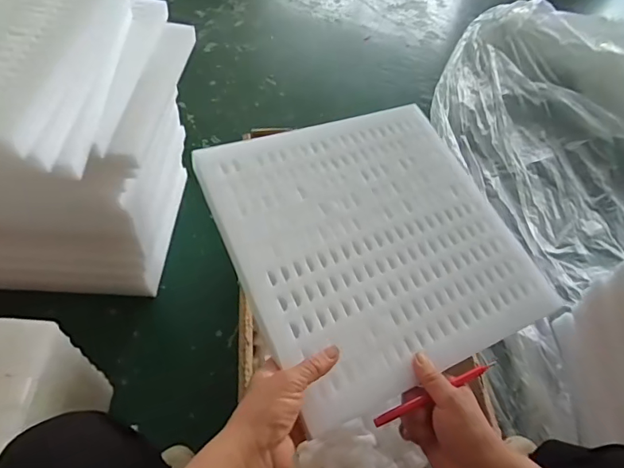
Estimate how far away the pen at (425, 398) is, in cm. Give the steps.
Opposite edges: (374, 424), (493, 363)
True span across the line of sight: about 13.3 cm
Span in the image = sqrt((493 - 374)^2 + (424 - 363)^2) = 134 px
Focal length: about 460 px
Distance from the camera = focal length * true span / span in the image = 460 * 13.3 / 134 = 45.7 cm
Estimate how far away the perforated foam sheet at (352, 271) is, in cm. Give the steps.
Opposite edges: (252, 139), (383, 411)
True span across the line of sight: about 36.5 cm
Span in the image = sqrt((383 - 252)^2 + (411 - 139)^2) = 302 px
Distance from the camera = focal length * true span / span in the image = 460 * 36.5 / 302 = 55.6 cm
